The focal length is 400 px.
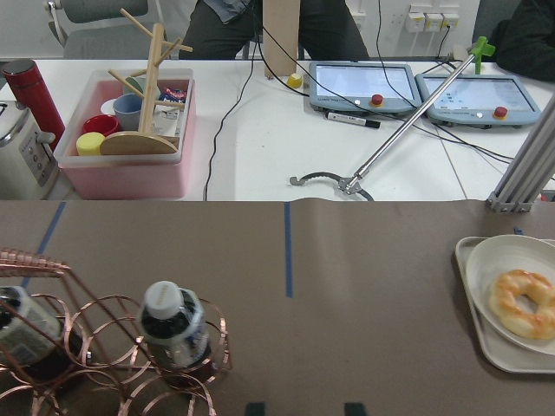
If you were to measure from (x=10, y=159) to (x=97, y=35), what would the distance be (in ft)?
5.145

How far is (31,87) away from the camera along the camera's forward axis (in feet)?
2.637

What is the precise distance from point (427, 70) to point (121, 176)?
91.8 centimetres

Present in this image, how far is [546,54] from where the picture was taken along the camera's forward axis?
45.79 inches

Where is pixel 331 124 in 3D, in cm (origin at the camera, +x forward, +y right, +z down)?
(105.0, 14.0, -22.4)

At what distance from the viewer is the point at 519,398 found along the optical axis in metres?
0.510

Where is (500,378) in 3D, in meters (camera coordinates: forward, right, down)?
(0.526, 0.292, 0.220)

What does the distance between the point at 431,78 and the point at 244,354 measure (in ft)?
3.177

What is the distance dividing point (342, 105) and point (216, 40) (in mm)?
537

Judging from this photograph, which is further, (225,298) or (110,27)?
(110,27)

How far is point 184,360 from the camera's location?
1.352 feet

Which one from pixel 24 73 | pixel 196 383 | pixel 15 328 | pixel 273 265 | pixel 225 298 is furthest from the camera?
pixel 24 73

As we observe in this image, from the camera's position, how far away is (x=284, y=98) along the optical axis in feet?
3.688

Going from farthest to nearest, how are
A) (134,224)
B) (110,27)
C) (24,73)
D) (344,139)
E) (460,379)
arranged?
1. (110,27)
2. (344,139)
3. (24,73)
4. (134,224)
5. (460,379)

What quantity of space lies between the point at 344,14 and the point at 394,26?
1.206m

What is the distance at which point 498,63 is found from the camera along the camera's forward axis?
1261 millimetres

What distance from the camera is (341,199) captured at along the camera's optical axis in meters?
0.871

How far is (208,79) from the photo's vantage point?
3.876 ft

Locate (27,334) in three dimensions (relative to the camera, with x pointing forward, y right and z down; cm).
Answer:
(39.2, -24.5, 12.2)

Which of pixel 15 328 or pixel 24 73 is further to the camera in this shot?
pixel 24 73

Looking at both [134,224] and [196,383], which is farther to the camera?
[134,224]

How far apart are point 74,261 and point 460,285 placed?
60.3cm

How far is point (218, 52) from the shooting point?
133.2 cm
